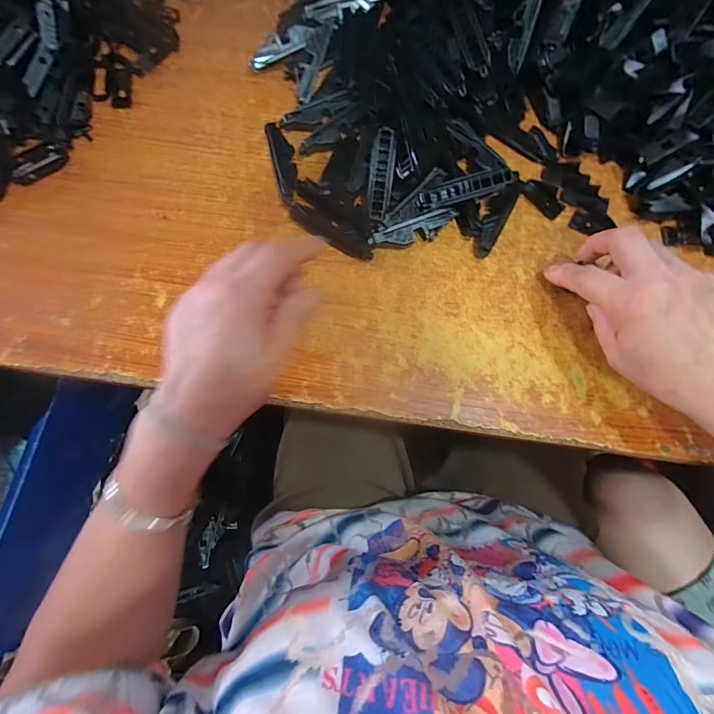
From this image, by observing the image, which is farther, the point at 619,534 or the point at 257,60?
the point at 619,534

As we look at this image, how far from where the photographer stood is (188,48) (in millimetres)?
399

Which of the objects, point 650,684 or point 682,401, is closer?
point 650,684

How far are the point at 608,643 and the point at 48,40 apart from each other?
23.87 inches

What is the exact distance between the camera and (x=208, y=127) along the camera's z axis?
1.244ft

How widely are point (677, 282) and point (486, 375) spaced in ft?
0.450

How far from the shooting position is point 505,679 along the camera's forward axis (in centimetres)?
18.7

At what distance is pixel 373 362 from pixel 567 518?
0.304m

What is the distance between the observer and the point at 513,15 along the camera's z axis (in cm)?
36.7

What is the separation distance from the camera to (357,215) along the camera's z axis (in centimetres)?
34.6

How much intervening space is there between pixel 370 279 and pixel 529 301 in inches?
5.41

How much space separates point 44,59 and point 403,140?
1.090ft

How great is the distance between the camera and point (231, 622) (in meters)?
0.397

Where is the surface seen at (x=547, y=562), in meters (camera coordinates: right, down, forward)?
(0.136, 0.147, 0.284)

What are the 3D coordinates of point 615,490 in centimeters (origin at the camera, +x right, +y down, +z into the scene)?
(33.5, 17.4, 51.4)

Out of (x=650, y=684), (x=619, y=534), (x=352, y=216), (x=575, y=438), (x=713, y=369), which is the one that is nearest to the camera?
(x=650, y=684)

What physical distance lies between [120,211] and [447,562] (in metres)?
0.391

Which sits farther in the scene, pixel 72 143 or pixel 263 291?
pixel 72 143

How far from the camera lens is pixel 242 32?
40.7 centimetres

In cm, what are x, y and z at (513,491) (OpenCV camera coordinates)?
(18.7, 16.0, 47.3)

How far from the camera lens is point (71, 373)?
0.319m

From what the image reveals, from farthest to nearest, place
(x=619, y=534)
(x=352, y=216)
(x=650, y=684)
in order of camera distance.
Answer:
1. (x=619, y=534)
2. (x=352, y=216)
3. (x=650, y=684)

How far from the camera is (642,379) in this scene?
0.265 m
